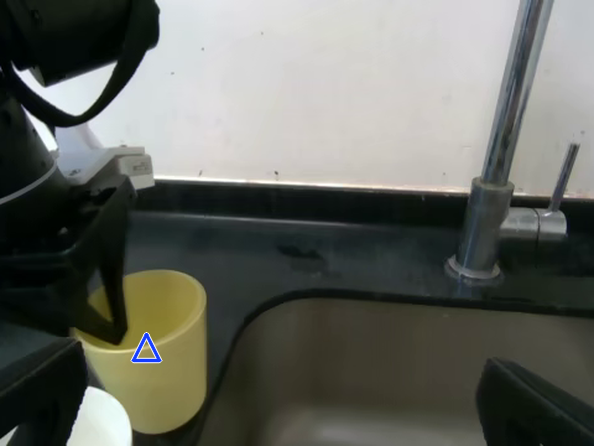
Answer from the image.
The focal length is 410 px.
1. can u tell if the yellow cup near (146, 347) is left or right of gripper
Left.
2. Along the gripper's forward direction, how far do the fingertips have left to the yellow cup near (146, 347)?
Around 88 millimetres.
